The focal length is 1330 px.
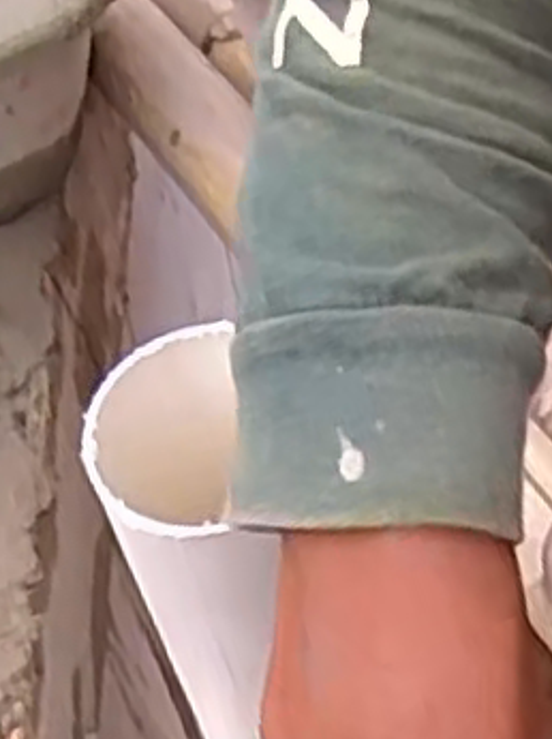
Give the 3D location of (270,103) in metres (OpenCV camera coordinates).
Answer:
(-0.001, -0.059, 0.293)

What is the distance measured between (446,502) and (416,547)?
10 millimetres

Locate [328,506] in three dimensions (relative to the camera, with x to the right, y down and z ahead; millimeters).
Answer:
(10, 27, 266)

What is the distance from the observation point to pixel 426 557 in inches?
9.94

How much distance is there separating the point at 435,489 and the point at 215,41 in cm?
64.9

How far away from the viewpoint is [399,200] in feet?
0.89

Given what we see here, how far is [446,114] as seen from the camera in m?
0.27

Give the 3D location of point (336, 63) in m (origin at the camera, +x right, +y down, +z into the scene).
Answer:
(0.013, -0.065, 0.282)

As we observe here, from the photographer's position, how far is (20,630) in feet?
2.21

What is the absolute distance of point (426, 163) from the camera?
269mm

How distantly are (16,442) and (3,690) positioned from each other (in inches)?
5.67

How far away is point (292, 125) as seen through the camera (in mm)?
288

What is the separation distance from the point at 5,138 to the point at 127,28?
128mm

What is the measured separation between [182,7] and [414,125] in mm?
629

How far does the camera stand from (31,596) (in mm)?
684

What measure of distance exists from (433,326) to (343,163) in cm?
4.1

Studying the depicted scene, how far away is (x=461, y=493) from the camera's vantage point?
25.5 centimetres

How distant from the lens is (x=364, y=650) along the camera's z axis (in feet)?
0.83
